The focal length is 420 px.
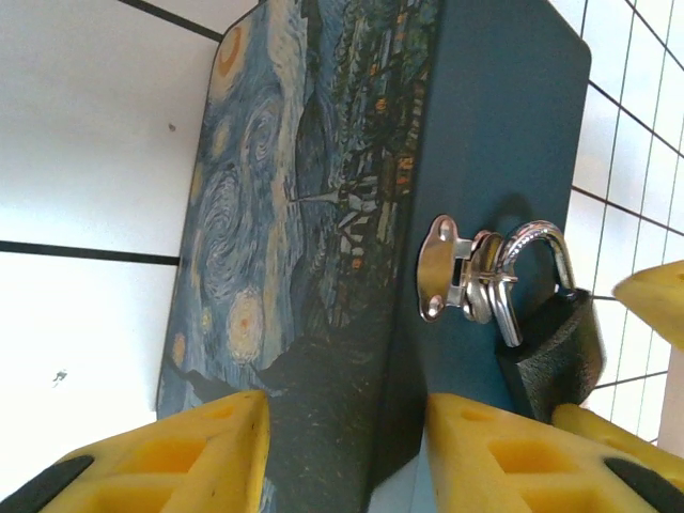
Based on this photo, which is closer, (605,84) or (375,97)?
(375,97)

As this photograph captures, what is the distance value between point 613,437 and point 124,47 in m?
0.205

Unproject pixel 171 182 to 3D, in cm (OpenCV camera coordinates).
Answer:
(-7.1, -3.3, 17.9)

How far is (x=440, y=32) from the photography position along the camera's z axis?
8.3 cm

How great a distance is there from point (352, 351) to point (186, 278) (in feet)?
0.360

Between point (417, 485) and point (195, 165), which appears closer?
point (417, 485)

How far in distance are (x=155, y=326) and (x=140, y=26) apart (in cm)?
12.2

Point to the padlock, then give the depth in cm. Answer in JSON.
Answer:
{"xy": [550, 358], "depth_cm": 11.0}

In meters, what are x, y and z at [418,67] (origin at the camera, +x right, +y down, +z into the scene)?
(0.016, -0.038, 0.083)

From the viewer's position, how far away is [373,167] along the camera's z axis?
8.8cm

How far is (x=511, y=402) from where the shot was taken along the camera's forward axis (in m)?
0.116

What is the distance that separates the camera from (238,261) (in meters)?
0.131

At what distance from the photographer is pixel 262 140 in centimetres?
12.8

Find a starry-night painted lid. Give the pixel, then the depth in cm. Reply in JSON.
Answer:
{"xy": [278, 215], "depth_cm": 11.3}

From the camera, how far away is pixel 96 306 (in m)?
0.166

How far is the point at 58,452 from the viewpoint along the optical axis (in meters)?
0.163

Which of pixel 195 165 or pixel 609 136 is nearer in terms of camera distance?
pixel 195 165

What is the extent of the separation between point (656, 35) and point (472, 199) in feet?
1.808

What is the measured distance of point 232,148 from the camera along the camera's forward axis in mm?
148
